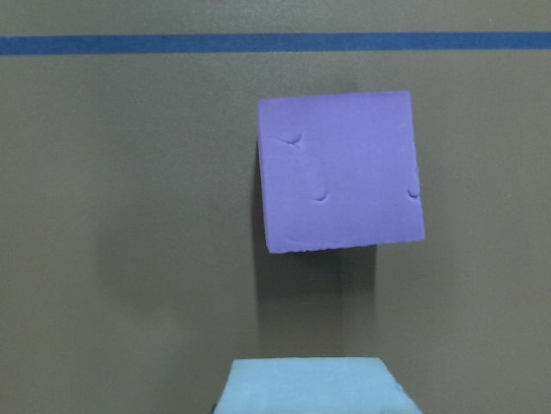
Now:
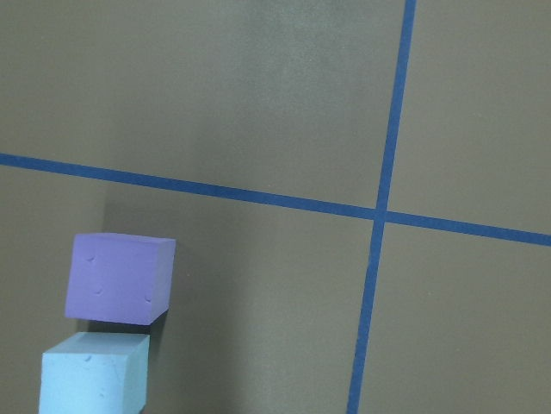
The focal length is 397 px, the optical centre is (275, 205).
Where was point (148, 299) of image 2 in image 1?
[414, 194]
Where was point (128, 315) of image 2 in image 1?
[386, 228]
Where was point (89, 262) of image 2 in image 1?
[295, 146]
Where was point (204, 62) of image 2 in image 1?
out of view
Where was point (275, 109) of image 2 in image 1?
out of view
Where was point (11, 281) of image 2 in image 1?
[117, 242]
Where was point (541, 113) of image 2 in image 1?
out of view
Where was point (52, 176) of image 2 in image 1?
[150, 60]
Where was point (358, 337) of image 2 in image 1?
out of view
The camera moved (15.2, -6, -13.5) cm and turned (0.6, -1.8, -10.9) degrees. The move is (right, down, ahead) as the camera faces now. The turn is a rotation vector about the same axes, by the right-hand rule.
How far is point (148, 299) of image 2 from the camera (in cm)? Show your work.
Same point in image 1: (414, 194)
Lens distortion: small
Corrected for the turn = (414, 194) rotated by (-0.6, 1.8, 10.9) degrees = (427, 226)
Parallax in x = 427 − 148 = 279 px
Pixels from centre = 427 − 275 = 152 px
Depth = (focal length × move right − pixels from centre × move ahead) / parallax = (397 × 15.2 − 152 × (-13.5)) / 279 = (6034.4 − (-2052)) / 279 = 8086.4 / 279 = 29.0 cm
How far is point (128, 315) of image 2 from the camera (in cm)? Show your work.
Same point in image 1: (386, 228)
Lens distortion: small
Corrected for the turn = (386, 228) rotated by (-0.6, 1.8, 10.9) degrees = (393, 254)
Parallax in x = 393 − 128 = 265 px
Pixels from centre = 393 − 275 = 118 px
Depth = (focal length × move right − pixels from centre × move ahead) / parallax = (397 × 15.2 − 118 × (-13.5)) / 265 = (6034.4 − (-1593)) / 265 = 7627.4 / 265 = 28.8 cm
